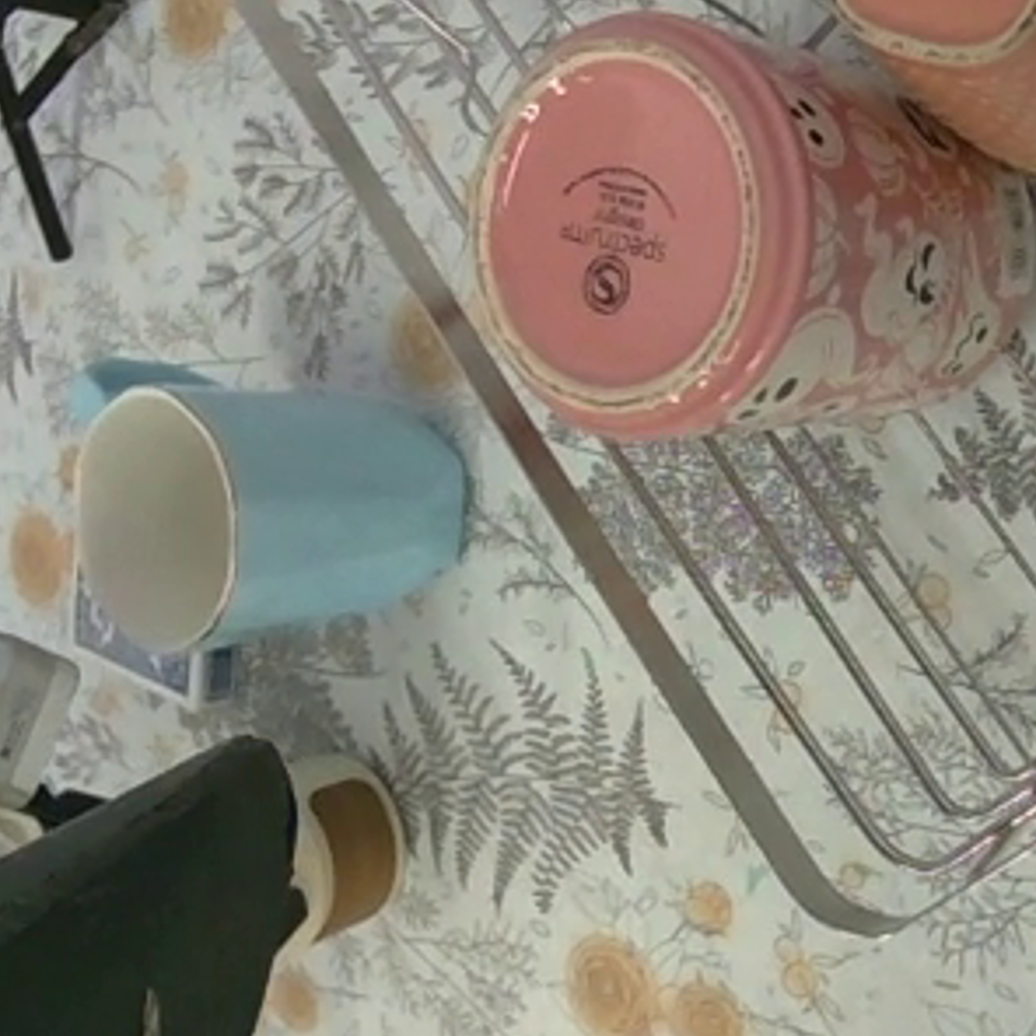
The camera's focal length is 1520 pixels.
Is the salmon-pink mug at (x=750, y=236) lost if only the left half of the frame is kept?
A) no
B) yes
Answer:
B
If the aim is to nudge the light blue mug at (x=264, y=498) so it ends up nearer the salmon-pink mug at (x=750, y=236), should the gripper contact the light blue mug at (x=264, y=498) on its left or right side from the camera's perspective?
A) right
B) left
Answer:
B
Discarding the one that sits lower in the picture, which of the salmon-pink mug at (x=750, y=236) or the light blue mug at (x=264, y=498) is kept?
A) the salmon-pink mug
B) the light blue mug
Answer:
A
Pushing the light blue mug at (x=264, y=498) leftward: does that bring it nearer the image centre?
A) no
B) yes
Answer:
A
